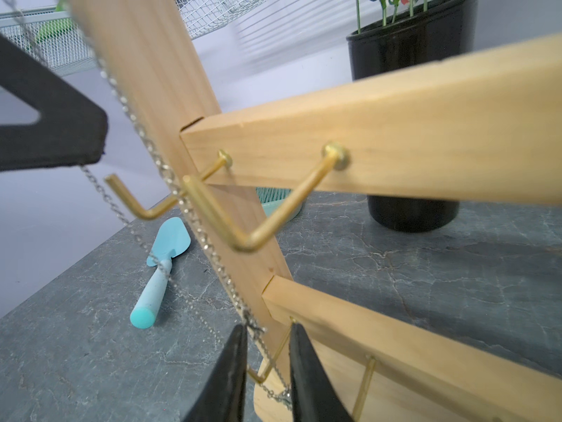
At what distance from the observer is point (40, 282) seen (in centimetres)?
44.6

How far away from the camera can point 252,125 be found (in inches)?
2.67

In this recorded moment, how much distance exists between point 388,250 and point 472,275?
6.6 cm

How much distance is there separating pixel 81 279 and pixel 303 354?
0.480 metres

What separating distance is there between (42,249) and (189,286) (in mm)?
393

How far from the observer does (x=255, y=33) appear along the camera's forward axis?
493mm

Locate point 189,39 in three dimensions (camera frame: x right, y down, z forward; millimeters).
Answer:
(-36, -62, 88)

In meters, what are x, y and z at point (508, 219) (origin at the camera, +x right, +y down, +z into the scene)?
(0.212, 0.007, 0.236)

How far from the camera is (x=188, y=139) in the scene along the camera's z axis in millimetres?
83

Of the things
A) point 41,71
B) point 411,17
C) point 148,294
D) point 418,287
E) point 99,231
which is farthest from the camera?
point 99,231

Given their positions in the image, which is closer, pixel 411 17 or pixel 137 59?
pixel 137 59

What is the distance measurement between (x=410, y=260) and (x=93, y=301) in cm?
42.2

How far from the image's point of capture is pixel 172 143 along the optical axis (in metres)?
0.082

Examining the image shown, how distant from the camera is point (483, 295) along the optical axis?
19.2cm

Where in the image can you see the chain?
[207,248]

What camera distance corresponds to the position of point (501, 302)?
18.5 cm

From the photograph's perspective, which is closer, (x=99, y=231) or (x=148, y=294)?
(x=148, y=294)

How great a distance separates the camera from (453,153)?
4.3 centimetres
